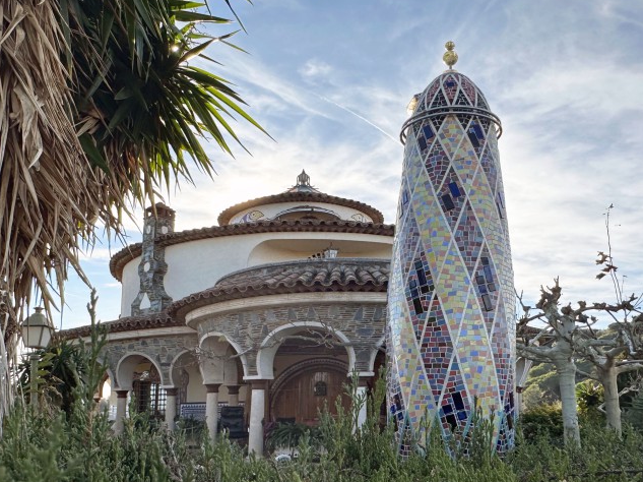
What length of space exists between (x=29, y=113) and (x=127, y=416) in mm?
2144

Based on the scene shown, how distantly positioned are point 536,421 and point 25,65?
12.7 meters

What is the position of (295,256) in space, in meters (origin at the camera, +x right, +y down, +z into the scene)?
(-0.79, 0.47, 17.84)

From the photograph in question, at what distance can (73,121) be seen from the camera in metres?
5.04

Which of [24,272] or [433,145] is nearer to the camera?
[24,272]

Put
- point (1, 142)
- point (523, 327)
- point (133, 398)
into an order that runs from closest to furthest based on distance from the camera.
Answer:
point (133, 398) < point (1, 142) < point (523, 327)

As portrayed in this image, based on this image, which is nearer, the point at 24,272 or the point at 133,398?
the point at 133,398

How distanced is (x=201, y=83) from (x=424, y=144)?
7.39 feet

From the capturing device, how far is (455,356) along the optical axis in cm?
489

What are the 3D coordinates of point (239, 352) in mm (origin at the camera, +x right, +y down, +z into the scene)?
(-1563, 2115, 11347)

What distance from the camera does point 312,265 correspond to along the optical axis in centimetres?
1186

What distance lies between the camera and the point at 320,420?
403 cm

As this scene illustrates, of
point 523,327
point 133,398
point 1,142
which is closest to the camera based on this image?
point 133,398

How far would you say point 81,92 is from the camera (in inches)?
207

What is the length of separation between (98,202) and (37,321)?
5.43 feet

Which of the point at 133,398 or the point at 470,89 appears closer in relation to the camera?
the point at 133,398

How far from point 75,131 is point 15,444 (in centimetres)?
294

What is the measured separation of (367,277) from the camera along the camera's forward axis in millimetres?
10748

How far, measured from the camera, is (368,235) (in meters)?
16.3

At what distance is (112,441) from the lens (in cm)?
277

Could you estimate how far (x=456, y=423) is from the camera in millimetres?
4782

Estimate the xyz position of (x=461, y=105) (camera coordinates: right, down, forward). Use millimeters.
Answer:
(1310, -1268, 5768)

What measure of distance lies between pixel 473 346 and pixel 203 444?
106 inches
